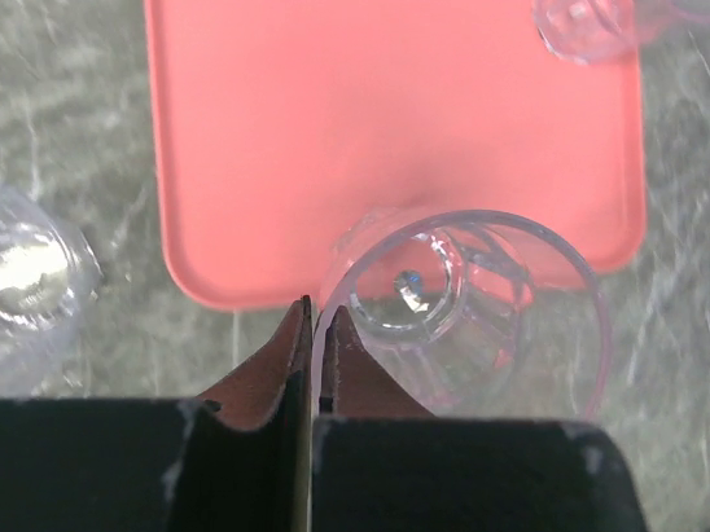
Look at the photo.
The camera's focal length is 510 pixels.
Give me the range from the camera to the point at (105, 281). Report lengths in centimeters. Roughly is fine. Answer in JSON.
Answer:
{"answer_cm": 26}
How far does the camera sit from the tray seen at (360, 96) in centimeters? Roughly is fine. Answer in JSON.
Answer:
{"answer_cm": 29}
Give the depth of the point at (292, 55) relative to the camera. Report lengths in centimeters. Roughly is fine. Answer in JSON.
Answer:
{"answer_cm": 28}
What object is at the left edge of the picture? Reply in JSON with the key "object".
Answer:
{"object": "clear cup"}
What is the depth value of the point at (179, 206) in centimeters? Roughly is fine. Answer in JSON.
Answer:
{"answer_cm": 26}
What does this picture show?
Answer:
A gripper holds the rim of a clear cup above a marbled grey surface, with a pinkish-red tray and other clear cups nearby.
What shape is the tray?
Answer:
Rectangular with rounded corners
